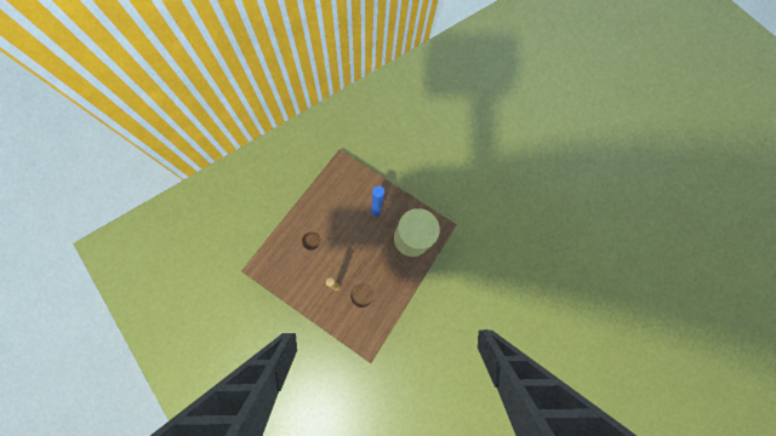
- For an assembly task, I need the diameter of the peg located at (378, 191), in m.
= 0.010
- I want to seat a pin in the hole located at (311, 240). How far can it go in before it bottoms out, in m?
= 0.010
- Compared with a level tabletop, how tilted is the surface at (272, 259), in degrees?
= 0
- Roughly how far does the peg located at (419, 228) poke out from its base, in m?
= 0.040
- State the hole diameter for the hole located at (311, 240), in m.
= 0.018
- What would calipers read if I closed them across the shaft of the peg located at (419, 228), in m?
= 0.035
